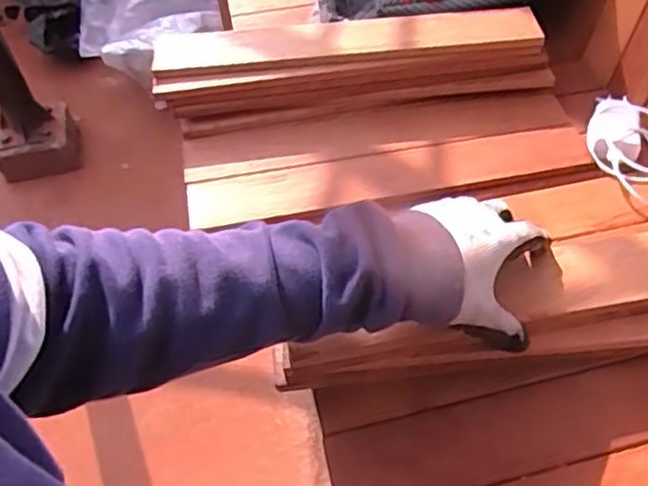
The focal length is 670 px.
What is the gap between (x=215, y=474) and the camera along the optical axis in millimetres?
1393

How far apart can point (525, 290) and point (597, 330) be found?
2.63 inches

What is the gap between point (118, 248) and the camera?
403mm

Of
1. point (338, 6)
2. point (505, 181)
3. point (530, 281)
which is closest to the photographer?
point (530, 281)

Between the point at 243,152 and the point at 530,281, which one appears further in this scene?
the point at 243,152

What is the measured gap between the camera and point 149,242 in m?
0.412

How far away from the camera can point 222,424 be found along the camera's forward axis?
1.433 meters

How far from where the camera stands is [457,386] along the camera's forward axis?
1.767 feet

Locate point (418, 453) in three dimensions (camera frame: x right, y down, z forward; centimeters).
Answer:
(7.4, 16.0, 51.7)

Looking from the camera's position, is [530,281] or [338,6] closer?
[530,281]

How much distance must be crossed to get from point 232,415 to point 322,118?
0.876m

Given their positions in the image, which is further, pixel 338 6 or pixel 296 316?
pixel 338 6

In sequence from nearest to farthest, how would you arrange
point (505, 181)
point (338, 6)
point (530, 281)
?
point (530, 281) < point (505, 181) < point (338, 6)

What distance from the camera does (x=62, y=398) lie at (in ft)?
1.318

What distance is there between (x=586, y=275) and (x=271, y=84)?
1.265 feet

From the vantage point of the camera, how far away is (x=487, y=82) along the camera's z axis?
2.402 ft

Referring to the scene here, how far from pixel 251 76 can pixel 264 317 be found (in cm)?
37.5

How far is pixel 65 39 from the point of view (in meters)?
2.267

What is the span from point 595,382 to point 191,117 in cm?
48.4

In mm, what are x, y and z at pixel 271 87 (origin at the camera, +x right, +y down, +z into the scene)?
(-54, -169, 719)

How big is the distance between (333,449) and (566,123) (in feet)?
1.420

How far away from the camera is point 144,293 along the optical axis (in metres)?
0.388

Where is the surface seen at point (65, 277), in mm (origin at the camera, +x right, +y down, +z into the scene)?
(-139, 18, 381)
